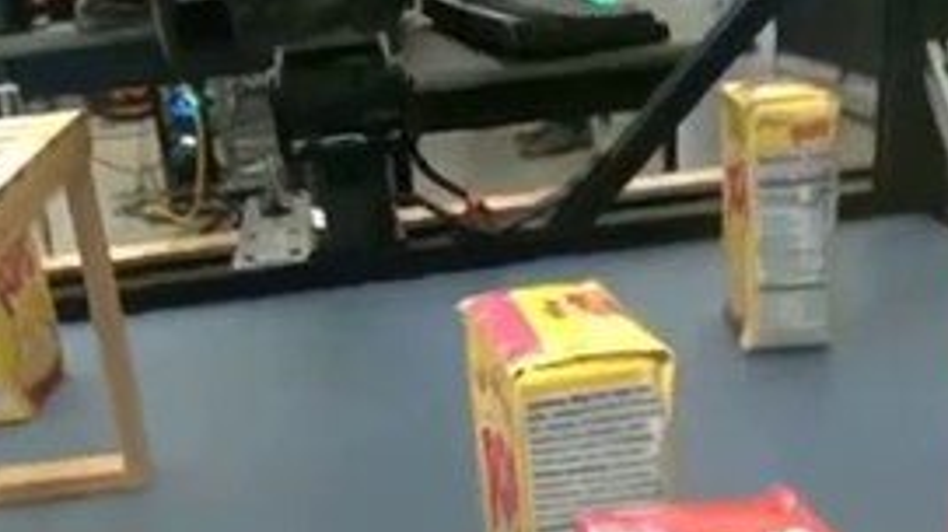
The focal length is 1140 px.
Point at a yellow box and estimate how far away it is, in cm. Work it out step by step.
Position in the image: (781, 117)
Edges: (780, 82), (780, 344)
Apparent size = 344 - 82 = 262 px
Physical size: about 12.5 cm
Depth = focal length * physical size / apparent size = 1140 * 12.5 / 262 = 54.4 cm
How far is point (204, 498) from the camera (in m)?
0.506
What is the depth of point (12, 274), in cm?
61.3
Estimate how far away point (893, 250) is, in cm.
67.6
